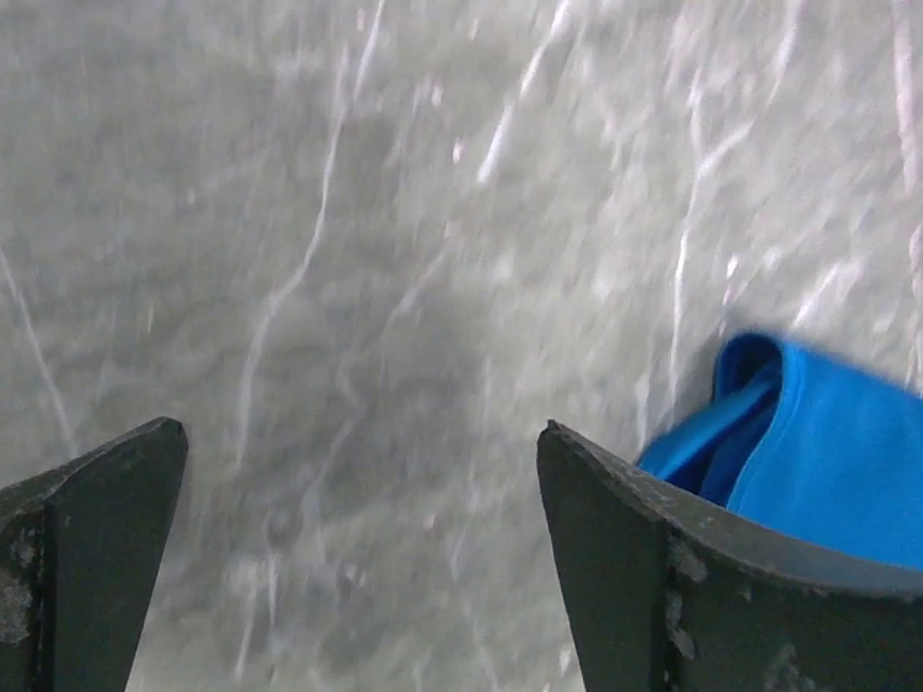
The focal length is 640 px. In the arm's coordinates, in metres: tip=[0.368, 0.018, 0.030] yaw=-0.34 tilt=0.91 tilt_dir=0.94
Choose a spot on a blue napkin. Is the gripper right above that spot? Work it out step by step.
Blue napkin: pixel (827, 455)
Spot straight below the gripper: (333, 418)
Error right in the picture ~ 0.160 m
Error up in the picture ~ -0.015 m
Picture right, in the arm's axes = (cos(yaw), sin(yaw)) = (cos(-0.34), sin(-0.34)) = (0.943, -0.333)
Picture up, in the arm's axes = (-sin(yaw), cos(yaw)) = (0.333, 0.943)
Move = error right * picture right + error up * picture up = 0.160 * (0.943, -0.333) + (-0.015) * (0.333, 0.943) = (0.146, -0.067) m
New position = tip + move = (0.368, 0.018) + (0.146, -0.067) = (0.514, -0.049) m
Length of the move = sqrt(0.146**2 + (-0.067)**2) = 0.161 m
Lined up (within 0.02 m)? 0.161 >= 0.02, so no
